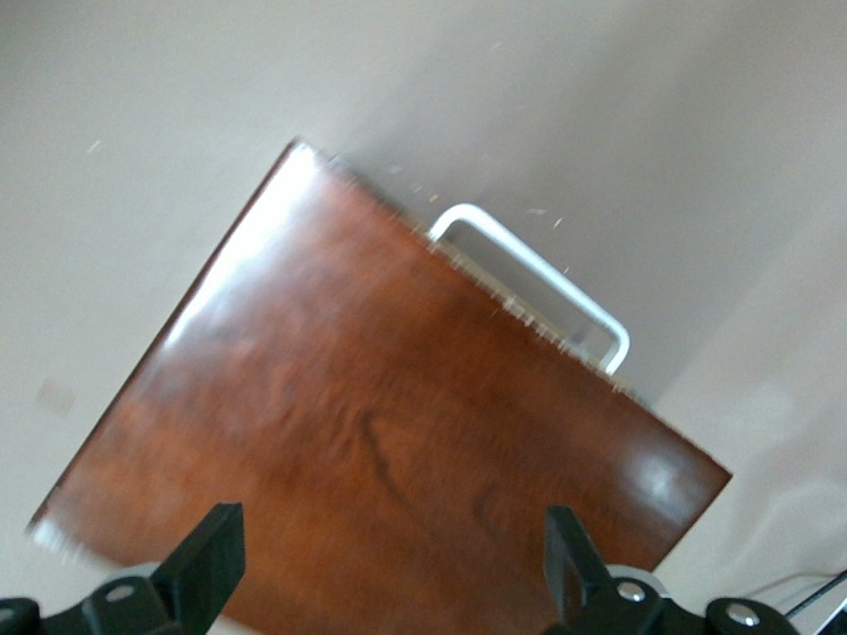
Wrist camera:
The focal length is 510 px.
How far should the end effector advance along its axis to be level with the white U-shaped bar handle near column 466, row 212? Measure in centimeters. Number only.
33.0
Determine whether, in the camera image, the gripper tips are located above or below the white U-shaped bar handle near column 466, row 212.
below
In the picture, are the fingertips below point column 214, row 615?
no
